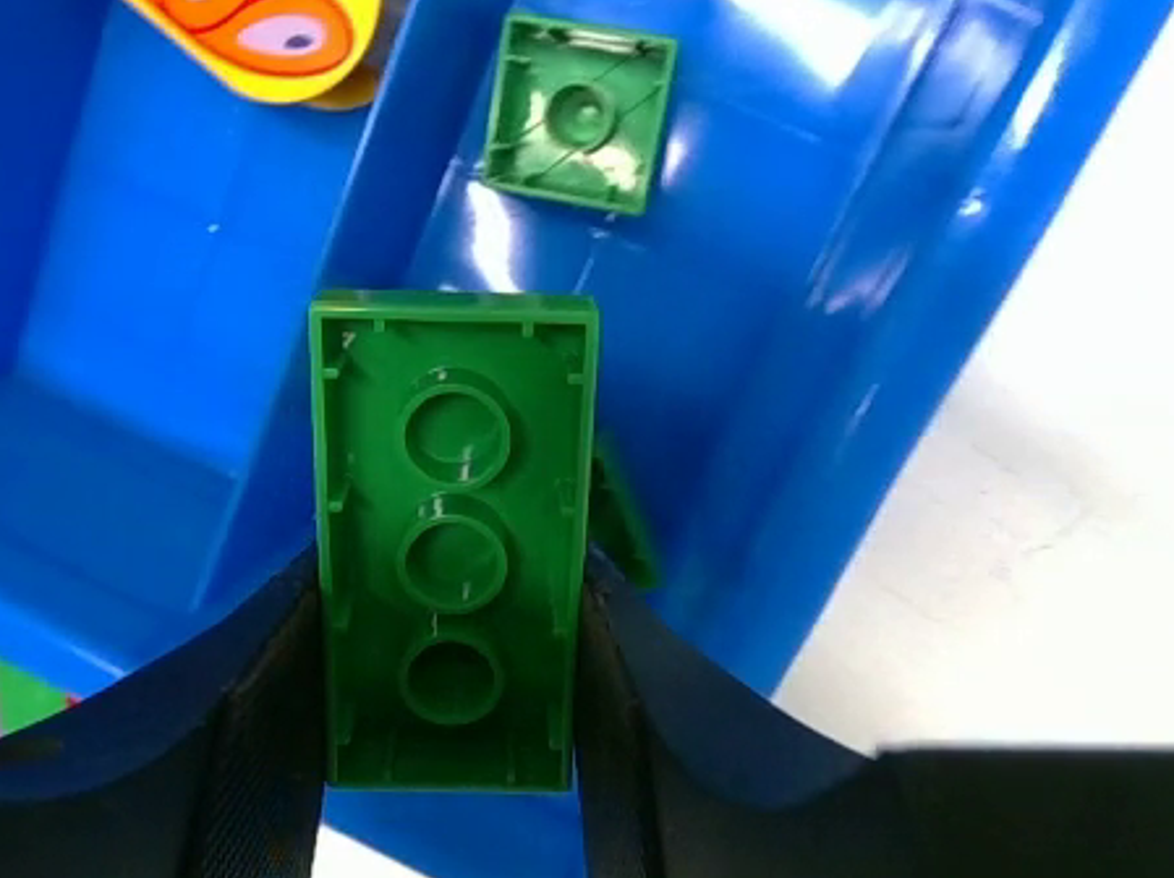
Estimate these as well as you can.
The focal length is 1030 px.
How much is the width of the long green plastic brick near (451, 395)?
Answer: 1.2 inches.
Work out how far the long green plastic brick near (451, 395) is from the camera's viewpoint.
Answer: 4.7 inches.
